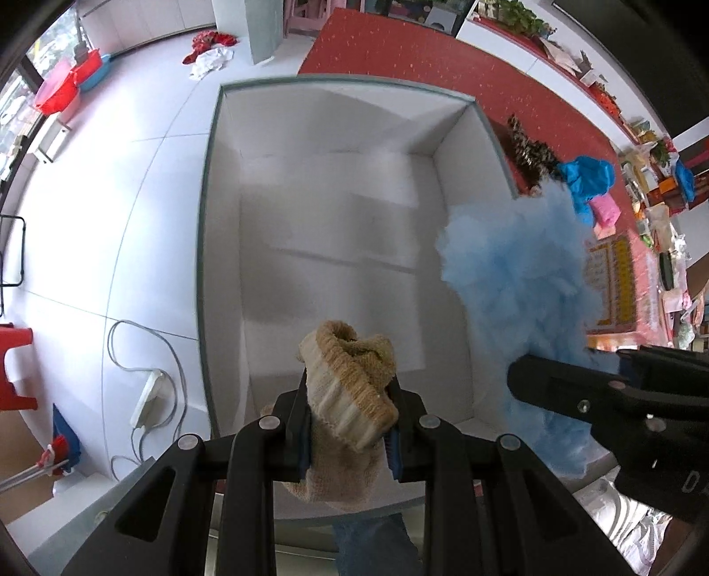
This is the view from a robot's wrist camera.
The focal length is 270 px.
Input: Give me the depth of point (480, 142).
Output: Around 172 millimetres.
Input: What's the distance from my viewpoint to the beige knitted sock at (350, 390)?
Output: Around 79 millimetres.
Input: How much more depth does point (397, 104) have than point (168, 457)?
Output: Around 115 millimetres.
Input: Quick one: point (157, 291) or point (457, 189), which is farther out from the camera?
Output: Point (157, 291).
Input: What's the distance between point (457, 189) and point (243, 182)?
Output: Around 195 millimetres.
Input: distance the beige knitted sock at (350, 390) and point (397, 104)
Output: Around 204 millimetres.
